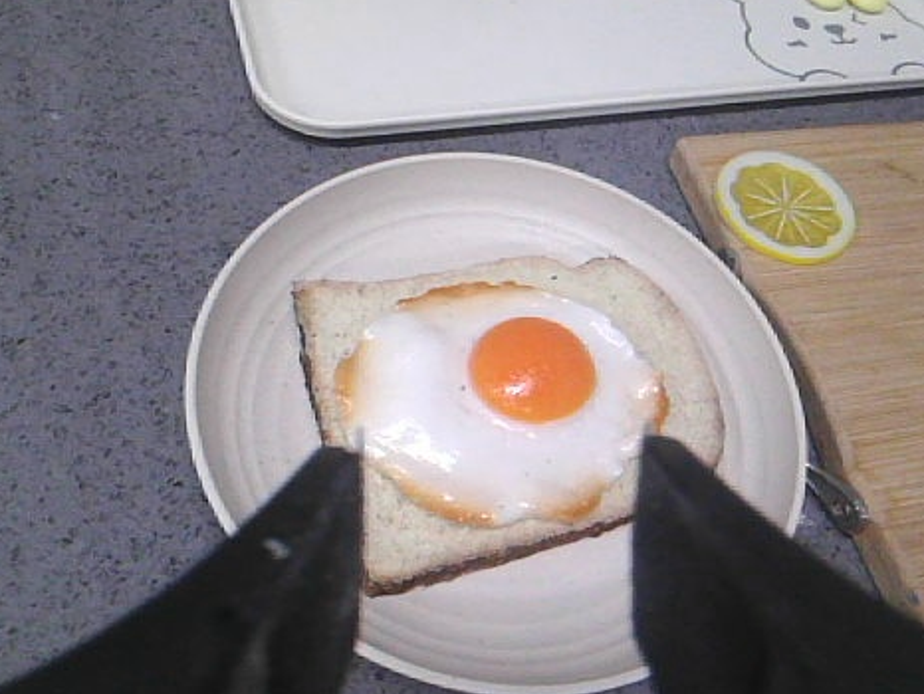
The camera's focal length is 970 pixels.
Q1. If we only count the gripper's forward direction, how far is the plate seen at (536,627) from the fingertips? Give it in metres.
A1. Roughly 0.137 metres

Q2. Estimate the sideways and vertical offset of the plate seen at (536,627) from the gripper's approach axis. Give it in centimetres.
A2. Right 1.4 centimetres, then down 12.5 centimetres

